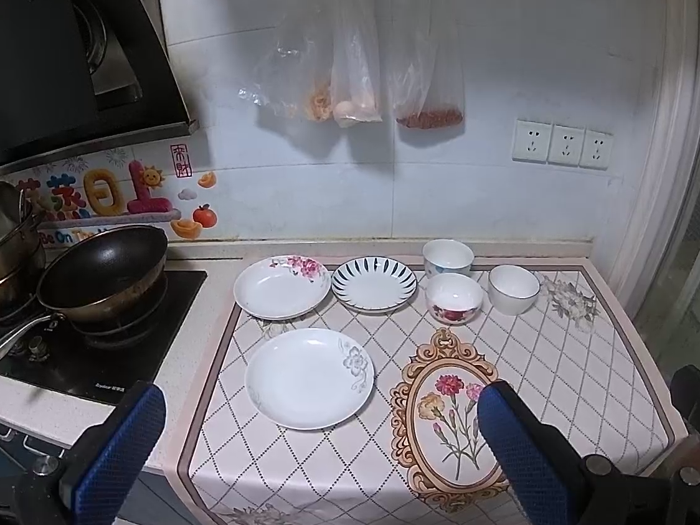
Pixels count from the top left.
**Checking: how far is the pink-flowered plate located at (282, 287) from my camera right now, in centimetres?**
82.3 cm

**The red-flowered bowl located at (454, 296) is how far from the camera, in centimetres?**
70.4 cm

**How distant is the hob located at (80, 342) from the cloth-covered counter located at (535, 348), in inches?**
36.0 in

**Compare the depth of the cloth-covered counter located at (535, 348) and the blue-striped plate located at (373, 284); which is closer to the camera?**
The cloth-covered counter

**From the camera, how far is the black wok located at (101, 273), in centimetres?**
77.8 cm

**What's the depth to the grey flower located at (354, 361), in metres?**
0.624 m

